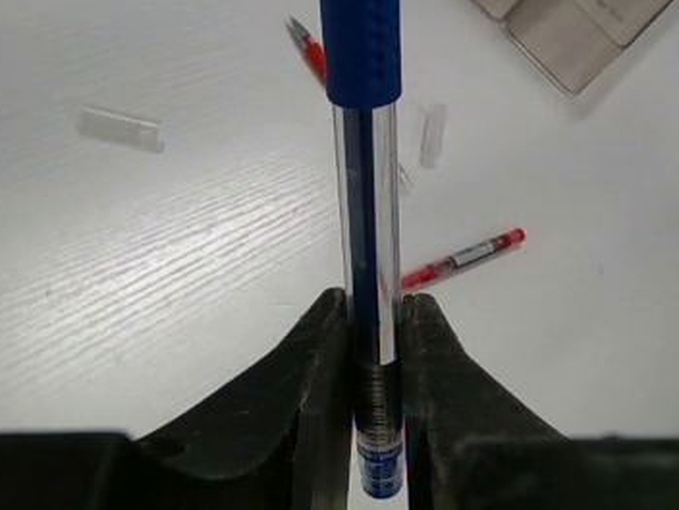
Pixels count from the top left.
Input: The point at [429, 140] or the point at [64, 387], farther from camera?
A) the point at [429, 140] B) the point at [64, 387]
Output: A
Input: Do you think the point at [180, 26] or the point at [352, 130] is closer to the camera?
A) the point at [180, 26] B) the point at [352, 130]
Output: B
Input: Of the point at [429, 228] and the point at [249, 360], is the latter farther from the camera?
A) Yes B) No
Output: B
Input: If I drew a straight line from the point at [577, 14] to the point at [429, 228], how long would it be?
A) 0.059 m B) 0.255 m C) 0.156 m D) 0.096 m
Output: B
